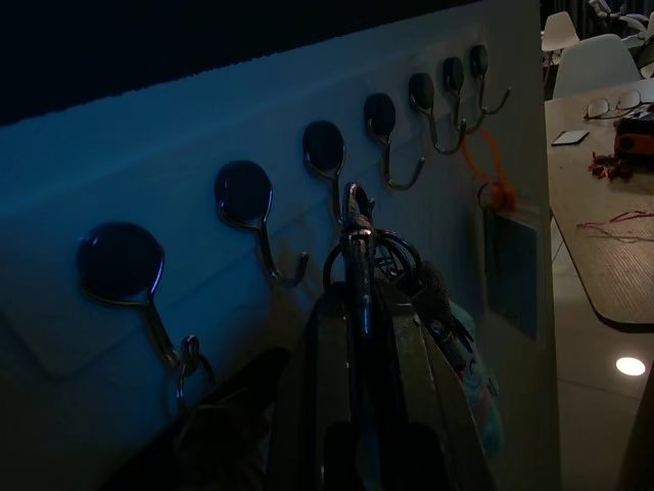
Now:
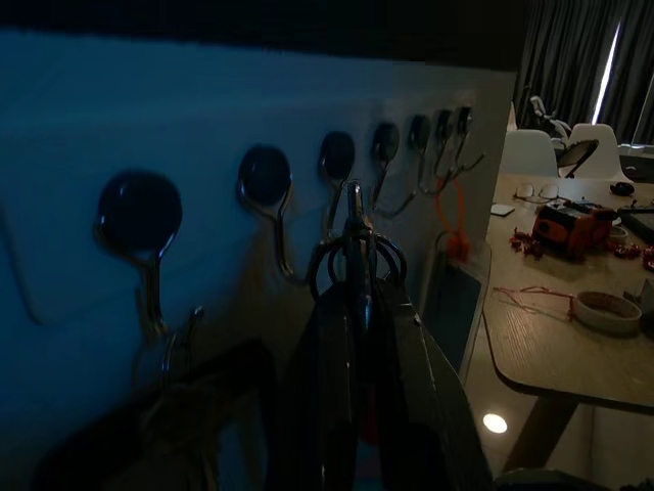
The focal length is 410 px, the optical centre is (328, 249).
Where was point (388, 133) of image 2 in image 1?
[379, 105]
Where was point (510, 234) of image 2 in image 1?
[588, 161]
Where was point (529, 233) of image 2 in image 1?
[611, 154]
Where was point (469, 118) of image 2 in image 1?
[482, 55]
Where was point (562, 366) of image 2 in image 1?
out of view
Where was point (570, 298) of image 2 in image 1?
out of view
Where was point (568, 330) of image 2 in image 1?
out of view
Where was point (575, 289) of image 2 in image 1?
out of view
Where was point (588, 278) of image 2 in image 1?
out of view
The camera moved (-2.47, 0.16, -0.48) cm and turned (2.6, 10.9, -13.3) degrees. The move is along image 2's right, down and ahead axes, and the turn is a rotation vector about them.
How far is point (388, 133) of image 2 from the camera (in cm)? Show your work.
Match in image 1: (379, 105)
Lens distortion: small
Without the rotation = (379, 105) rotated by (-2.6, -10.9, 13.3) degrees = (330, 133)
Disparity in x = 330 − 388 = -58 px
Pixels from centre = 330 − 328 = 2 px
Depth = (focal length × move right − pixels from centre × move ahead) / disparity = (410 × (-2.47) − 2 × (-0.48)) / (-58) = (-1012.7 − (-0.96)) / (-58) = -1011.74 / (-58) = 17.4 cm
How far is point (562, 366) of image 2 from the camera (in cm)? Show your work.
Match in image 1: out of view, so can't triangulate
Depth by eye ≈ 55.4 cm
